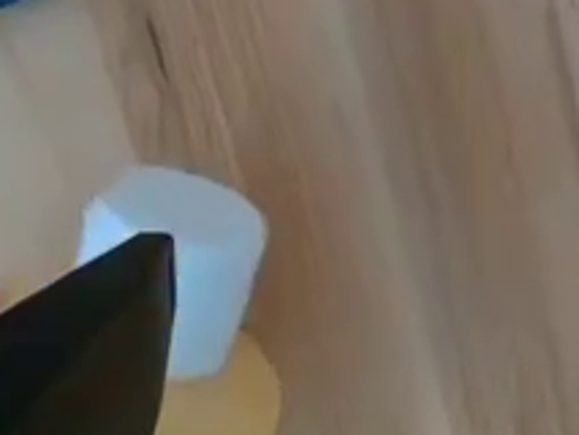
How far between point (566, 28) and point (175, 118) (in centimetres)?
7.0

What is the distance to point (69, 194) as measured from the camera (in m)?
0.168

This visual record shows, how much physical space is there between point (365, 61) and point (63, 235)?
6.7 cm

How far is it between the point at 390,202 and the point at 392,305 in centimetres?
2.0

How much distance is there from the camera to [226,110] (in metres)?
0.158

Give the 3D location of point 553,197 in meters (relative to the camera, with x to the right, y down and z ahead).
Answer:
(0.046, -0.004, 0.153)

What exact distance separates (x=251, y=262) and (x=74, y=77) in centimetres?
5.1

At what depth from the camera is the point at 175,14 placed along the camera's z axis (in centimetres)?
15.3

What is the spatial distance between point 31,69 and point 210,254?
0.182 feet

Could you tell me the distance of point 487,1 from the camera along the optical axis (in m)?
0.144

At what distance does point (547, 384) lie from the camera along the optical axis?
6.50 inches

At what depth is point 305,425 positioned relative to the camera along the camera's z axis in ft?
0.579

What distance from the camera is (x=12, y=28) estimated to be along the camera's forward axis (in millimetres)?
159

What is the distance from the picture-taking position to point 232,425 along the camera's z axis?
151 millimetres

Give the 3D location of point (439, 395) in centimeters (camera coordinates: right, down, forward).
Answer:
(2.8, 3.3, 16.9)

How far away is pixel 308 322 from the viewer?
0.169 metres

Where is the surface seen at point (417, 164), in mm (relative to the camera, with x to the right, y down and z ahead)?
(23, -10, 155)

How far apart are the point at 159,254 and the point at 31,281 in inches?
3.21
